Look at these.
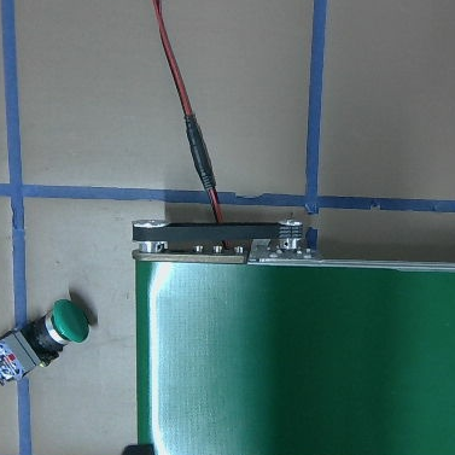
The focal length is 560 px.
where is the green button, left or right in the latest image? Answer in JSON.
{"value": "left"}
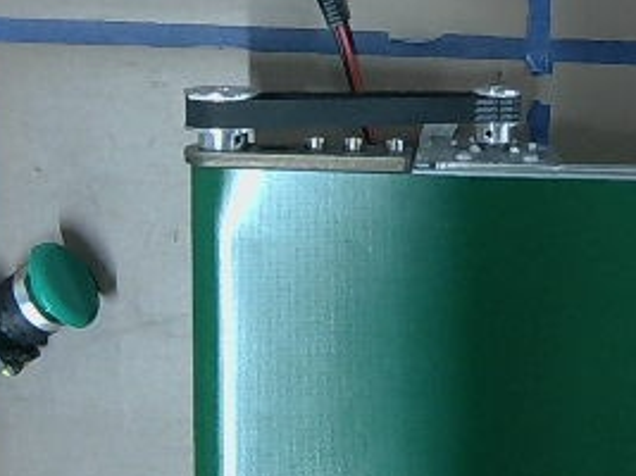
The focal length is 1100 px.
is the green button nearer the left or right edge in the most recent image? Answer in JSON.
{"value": "left"}
